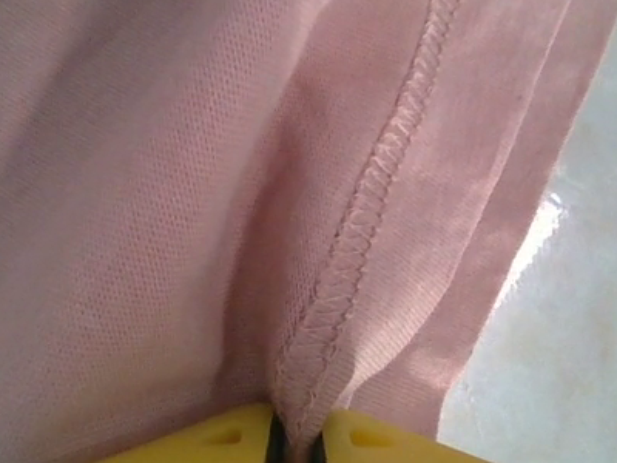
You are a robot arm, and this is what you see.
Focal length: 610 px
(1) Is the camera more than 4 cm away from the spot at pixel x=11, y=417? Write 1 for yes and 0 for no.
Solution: 1
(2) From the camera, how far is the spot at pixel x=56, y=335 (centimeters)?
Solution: 8.5
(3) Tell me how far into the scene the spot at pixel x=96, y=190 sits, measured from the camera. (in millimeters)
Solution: 87
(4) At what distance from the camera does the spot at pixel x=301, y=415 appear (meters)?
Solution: 0.085
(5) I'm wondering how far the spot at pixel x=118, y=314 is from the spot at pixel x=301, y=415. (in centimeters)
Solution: 3.0
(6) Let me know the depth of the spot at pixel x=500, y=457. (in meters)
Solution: 0.112
